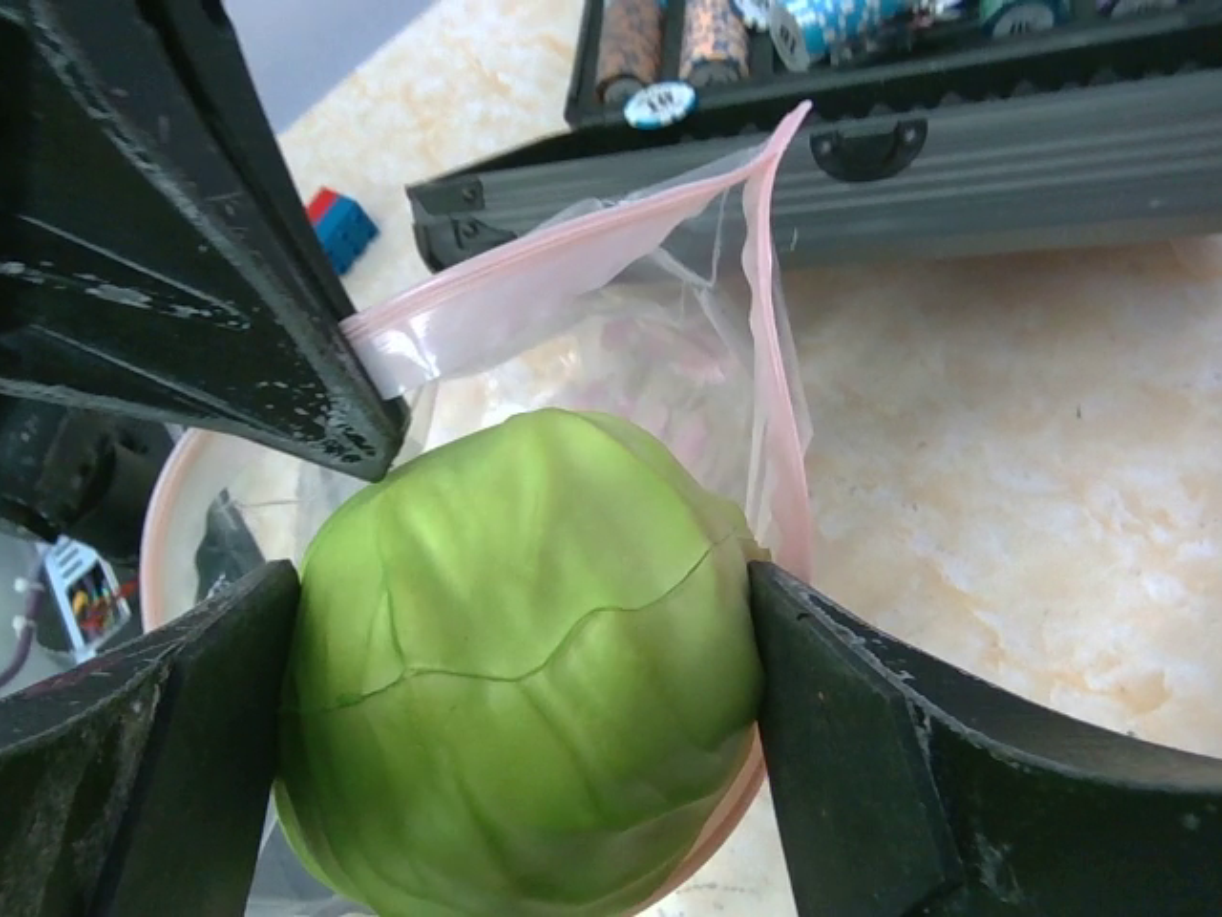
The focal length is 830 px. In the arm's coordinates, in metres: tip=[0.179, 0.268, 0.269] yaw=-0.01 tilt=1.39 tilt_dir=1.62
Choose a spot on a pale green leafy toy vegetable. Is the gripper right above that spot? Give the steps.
Pale green leafy toy vegetable: at (520, 698)
Where the gripper would land: (524, 578)
Error right in the picture ≈ 0.009 m
Error up in the picture ≈ -0.028 m
Picture right, in the arm's axes = (cos(yaw), sin(yaw)) = (cos(-0.01), sin(-0.01)) = (1.000, -0.010)
Picture up, in the arm's axes = (-sin(yaw), cos(yaw)) = (0.010, 1.000)
Move = error right * picture right + error up * picture up = 0.009 * (1.000, -0.010) + (-0.028) * (0.010, 1.000) = (0.009, -0.028) m
Target = tip + move = (0.179, 0.268) + (0.009, -0.028) = (0.188, 0.240) m
Length of the move = sqrt(0.009^2 + (-0.028)^2) = 0.029 m
Lined up (within 0.02 m)? 0.029 >= 0.02, so no
